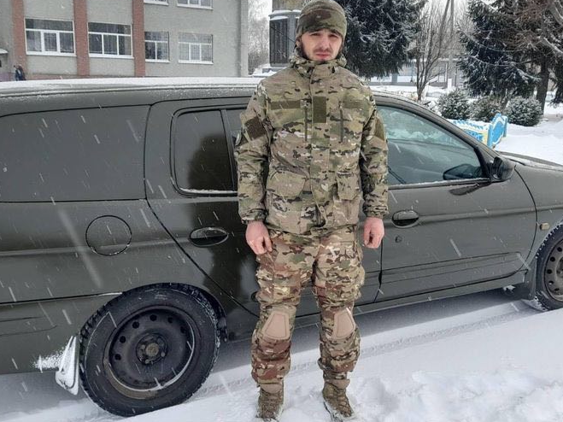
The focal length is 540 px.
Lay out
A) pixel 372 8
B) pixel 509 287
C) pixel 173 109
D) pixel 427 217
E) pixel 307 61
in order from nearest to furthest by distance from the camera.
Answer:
1. pixel 307 61
2. pixel 173 109
3. pixel 427 217
4. pixel 509 287
5. pixel 372 8

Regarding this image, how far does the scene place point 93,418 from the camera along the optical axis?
271 centimetres

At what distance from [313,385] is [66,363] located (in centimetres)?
122

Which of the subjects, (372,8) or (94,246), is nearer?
(94,246)

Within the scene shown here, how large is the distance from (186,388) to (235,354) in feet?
2.00

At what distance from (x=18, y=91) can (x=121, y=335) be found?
1.23 meters

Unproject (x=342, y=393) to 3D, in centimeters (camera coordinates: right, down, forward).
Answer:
(28, 85, 257)

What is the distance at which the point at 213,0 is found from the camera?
1150 inches

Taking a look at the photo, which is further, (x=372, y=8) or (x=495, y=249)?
(x=372, y=8)

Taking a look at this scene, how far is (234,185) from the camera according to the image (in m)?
2.76

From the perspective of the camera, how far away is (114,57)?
2740 centimetres

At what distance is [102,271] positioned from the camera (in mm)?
2464

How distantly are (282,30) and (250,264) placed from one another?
608 centimetres

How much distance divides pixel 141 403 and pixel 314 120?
160 cm

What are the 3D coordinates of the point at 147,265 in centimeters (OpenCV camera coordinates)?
(-62, 25, 253)

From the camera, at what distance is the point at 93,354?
2525mm

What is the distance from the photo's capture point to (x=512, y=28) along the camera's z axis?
69.8 ft

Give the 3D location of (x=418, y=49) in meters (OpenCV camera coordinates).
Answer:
(5.43, -6.40, 21.21)

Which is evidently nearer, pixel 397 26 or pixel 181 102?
pixel 181 102

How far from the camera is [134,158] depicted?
101 inches

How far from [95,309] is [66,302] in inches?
5.1

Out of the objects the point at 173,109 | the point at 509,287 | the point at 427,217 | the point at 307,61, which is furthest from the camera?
the point at 509,287

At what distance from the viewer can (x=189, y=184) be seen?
2669mm
